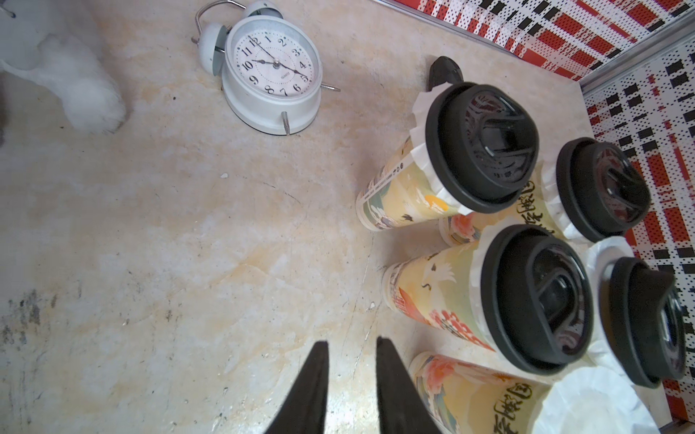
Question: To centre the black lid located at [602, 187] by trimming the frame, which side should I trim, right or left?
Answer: left

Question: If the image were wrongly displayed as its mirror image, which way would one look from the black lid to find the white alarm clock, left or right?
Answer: right

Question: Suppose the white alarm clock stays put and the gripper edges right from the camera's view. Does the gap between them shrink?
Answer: no

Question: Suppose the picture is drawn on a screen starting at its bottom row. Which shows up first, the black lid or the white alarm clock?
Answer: the black lid

